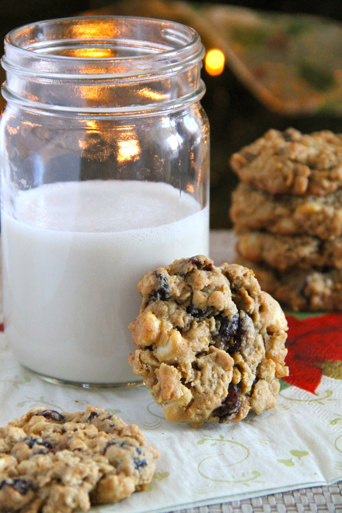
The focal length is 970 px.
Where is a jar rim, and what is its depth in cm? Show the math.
Pixel: (96, 62)
Opposite edges: (5, 49), (202, 46)
Size in pixels = sqrt((202 - 5)^2 + (49 - 46)^2) = 197 px
Physical size: about 7.9 cm
Distance = focal length * physical size / size in pixels = 970 * 7.9 / 197 = 38.9 cm
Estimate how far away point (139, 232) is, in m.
0.392
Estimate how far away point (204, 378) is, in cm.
37.0
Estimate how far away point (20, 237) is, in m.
0.402
